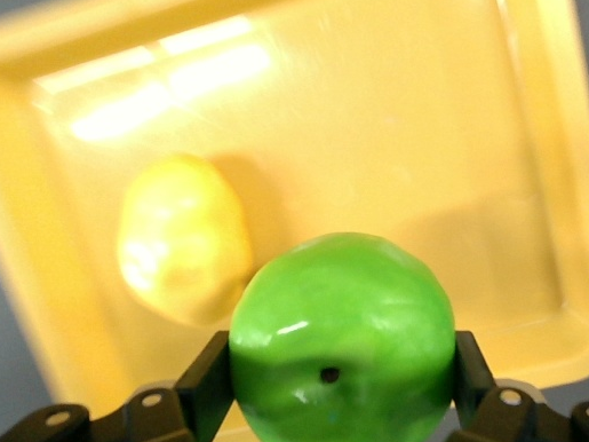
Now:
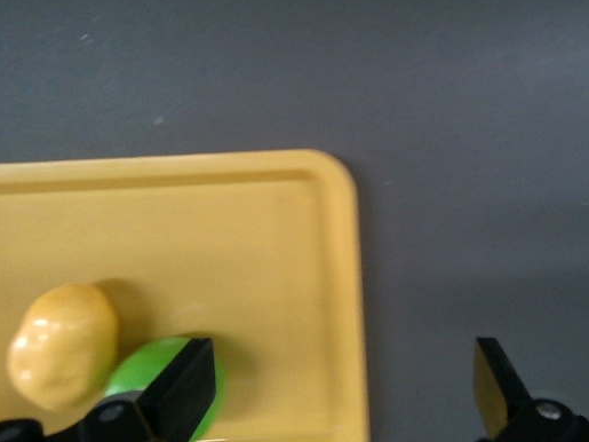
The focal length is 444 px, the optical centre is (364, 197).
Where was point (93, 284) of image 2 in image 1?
[201, 170]
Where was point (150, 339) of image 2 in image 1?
[288, 235]
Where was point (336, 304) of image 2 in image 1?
[551, 113]
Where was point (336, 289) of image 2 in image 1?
[548, 88]
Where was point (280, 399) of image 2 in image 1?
[480, 281]
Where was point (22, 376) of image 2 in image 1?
[143, 281]
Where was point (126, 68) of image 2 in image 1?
out of view
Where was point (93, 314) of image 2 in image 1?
[213, 190]
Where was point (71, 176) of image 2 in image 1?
[140, 8]
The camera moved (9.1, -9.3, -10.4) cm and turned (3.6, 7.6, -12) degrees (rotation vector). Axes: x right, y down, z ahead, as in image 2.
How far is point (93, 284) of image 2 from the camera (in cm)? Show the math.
In image 1: (201, 170)
Lens distortion: small
With the camera's turn undone = (201, 170) rotated by (-3.6, -7.6, 12) degrees = (139, 156)
Parallax in y = 156 - 284 = -128 px
Pixels from centre = 156 - 197 = -41 px
Depth = (focal length * move down - pixels from centre * move ahead) / parallax = (444 * (-9.3) - (-41) * (-10.4)) / (-128) = (-4129.2 - 426.4) / (-128) = -4555.6 / (-128) = 35.6 cm
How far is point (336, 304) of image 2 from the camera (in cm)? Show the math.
In image 1: (551, 113)
Lens distortion: small
With the camera's turn undone = (551, 113) rotated by (-3.6, -7.6, 12) degrees = (494, 177)
Parallax in x = 494 - 336 = 158 px
Pixels from centre = 494 - 364 = 130 px
Depth = (focal length * move right - pixels from centre * move ahead) / parallax = (444 * 9.1 - 130 * (-10.4)) / 158 = (4040.4 - (-1352)) / 158 = 5392.4 / 158 = 34.1 cm
